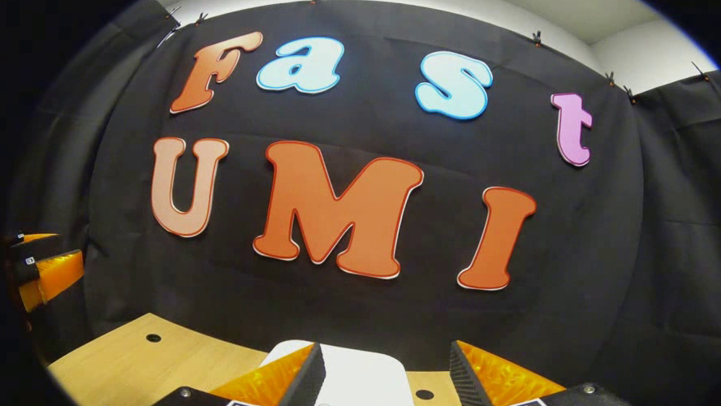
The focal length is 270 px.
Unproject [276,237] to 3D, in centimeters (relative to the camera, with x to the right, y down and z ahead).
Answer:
(-19.2, 8.4, 56.7)

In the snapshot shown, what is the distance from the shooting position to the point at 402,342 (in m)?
0.587

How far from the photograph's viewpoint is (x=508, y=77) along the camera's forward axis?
528mm

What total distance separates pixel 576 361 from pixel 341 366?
34.23 inches

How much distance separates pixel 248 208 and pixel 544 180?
722 millimetres

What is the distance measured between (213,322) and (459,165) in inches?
31.88

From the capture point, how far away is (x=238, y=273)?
587 millimetres

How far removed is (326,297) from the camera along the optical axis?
57.9cm

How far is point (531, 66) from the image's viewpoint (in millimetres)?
525

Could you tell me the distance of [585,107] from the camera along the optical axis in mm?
515

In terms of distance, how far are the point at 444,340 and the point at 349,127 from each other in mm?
654

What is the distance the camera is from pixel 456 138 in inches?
21.15

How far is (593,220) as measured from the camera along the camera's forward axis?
52.7cm

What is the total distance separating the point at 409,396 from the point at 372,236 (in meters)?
0.370

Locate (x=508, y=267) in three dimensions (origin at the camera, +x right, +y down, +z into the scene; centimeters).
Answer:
(36.6, 17.3, 55.3)

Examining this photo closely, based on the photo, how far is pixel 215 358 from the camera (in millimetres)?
528

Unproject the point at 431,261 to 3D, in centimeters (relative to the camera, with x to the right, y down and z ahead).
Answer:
(16.1, 15.0, 56.1)

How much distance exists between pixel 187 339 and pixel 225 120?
2.381ft
